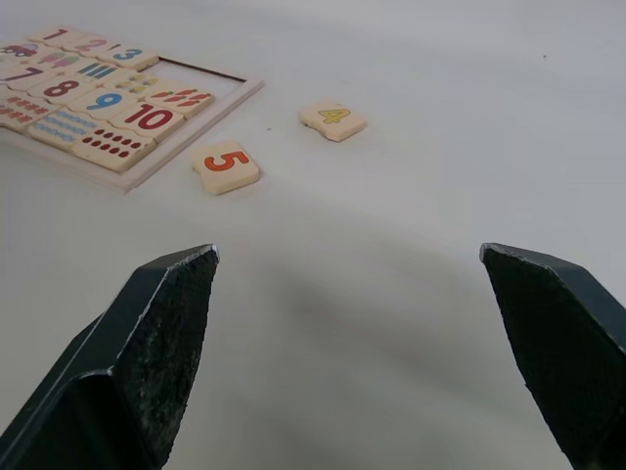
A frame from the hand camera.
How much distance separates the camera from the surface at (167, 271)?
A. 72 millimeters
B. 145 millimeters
A. 72 millimeters
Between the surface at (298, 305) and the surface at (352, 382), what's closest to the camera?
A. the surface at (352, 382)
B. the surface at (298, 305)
A. the surface at (352, 382)
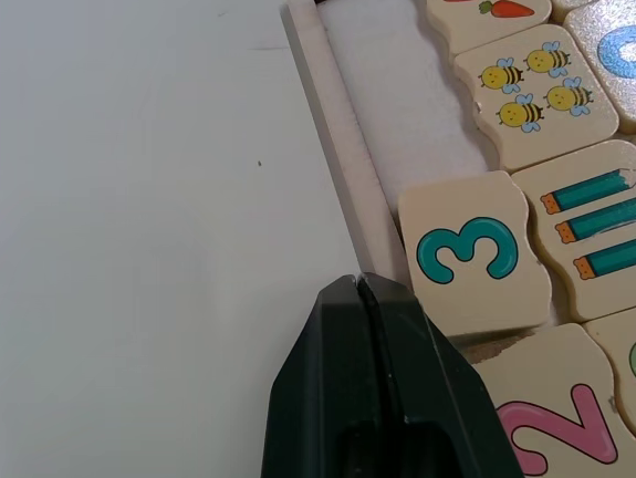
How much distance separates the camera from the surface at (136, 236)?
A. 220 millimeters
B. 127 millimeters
B. 127 millimeters
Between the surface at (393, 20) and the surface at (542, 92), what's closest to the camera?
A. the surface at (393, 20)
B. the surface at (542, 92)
B. the surface at (542, 92)
